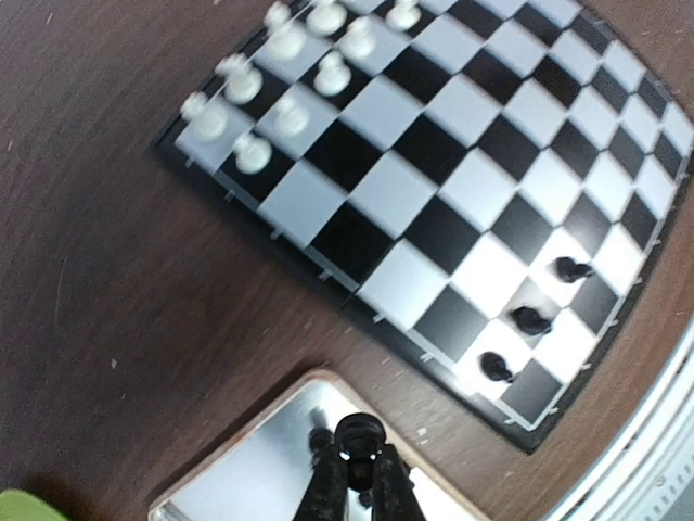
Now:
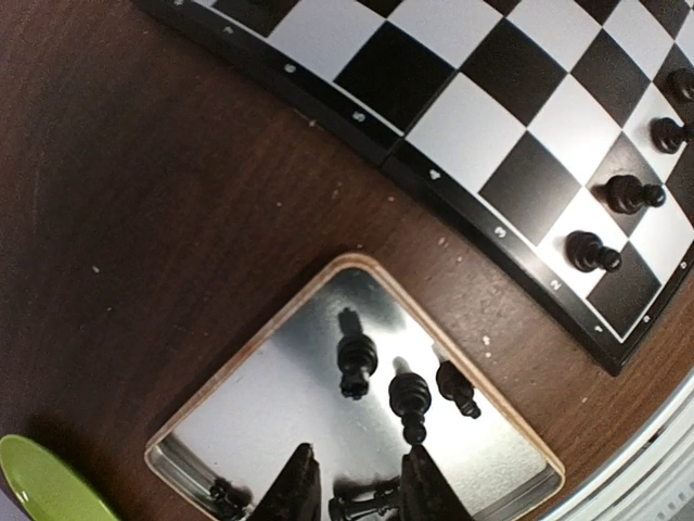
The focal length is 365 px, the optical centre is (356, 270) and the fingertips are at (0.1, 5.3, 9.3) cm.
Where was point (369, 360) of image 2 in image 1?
[332, 446]
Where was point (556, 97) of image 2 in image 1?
[474, 252]
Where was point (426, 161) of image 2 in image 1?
[373, 307]
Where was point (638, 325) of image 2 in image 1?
[546, 416]
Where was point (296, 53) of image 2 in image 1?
[281, 220]
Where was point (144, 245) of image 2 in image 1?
[157, 350]
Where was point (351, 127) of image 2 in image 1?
[319, 282]
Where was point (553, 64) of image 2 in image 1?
[472, 227]
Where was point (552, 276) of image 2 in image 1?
[468, 385]
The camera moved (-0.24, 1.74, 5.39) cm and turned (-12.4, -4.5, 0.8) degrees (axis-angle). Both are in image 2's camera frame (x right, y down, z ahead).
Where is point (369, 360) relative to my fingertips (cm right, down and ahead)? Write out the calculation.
Same point in image 1: (332, 446)
Lens distortion: too large to triangulate
Depth by eye ≈ 14.4 cm
Right of the camera = (x - centre x) × depth / focal length = (369 - 356) × 14.4 / 365 = 0.5 cm
Down from the camera = (y - centre y) × depth / focal length = (360 - 270) × 14.4 / 365 = 3.6 cm
From the fingertips = (right, down, depth) - fingertips = (0.5, 3.6, 14.4) - (0.1, 5.3, 9.3) = (0.4, -1.7, 5.1) cm
Would closing now pinch that exact spot? no
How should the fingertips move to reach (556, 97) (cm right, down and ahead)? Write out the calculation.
Same point in image 1: (474, 252)
Lens distortion: too large to triangulate
Depth by eye ≈ 11.2 cm
Right of the camera ≈ 7.5 cm
Down from the camera ≈ -6.5 cm
From the fingertips = (right, down, depth) - fingertips = (7.5, -6.5, 11.2) - (0.1, 5.3, 9.3) = (7.4, -11.8, 1.9) cm
Would closing now pinch that exact spot? no
